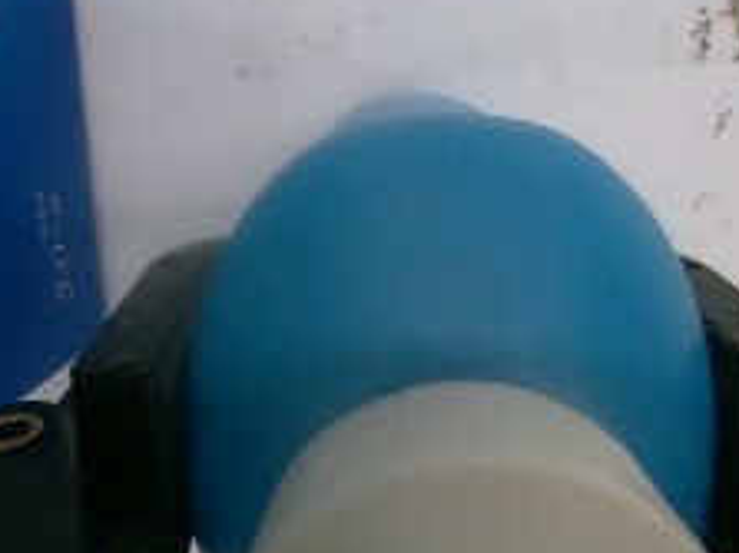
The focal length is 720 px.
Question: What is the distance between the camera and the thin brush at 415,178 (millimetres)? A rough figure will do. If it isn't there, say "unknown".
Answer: unknown

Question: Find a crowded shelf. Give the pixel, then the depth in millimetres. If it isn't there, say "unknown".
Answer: unknown

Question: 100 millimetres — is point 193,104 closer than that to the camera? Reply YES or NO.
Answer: NO.

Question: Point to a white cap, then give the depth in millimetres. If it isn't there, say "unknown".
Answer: 475,524, 50 millimetres

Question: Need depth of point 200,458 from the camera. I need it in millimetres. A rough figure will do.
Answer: 80 millimetres.

